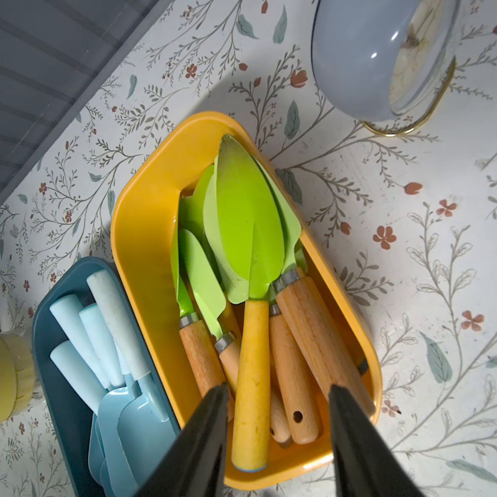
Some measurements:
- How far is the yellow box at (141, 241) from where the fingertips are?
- The yellow box at (141, 241) lies roughly 22.7 cm from the fingertips.
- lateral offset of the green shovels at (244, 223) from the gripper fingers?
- Compared with the fingertips, the green shovels at (244, 223) sits off to the side by 3.0 cm left.
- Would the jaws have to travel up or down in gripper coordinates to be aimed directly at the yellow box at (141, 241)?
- In the gripper frame, pointing straight at the yellow box at (141, 241) requires the gripper to move down.
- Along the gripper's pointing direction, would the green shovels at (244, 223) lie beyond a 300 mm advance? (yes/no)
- No
